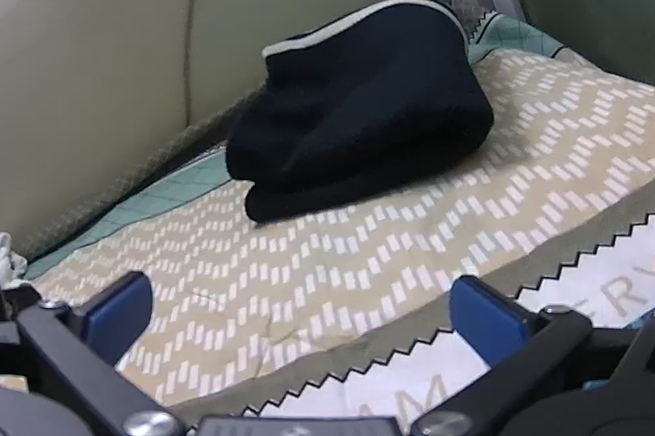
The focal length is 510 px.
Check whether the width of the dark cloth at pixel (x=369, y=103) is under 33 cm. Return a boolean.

True

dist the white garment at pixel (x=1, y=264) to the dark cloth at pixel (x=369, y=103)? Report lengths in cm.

42 cm.

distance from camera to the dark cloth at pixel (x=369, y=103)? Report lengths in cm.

34 cm.

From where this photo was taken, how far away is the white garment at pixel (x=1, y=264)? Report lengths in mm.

468 mm.

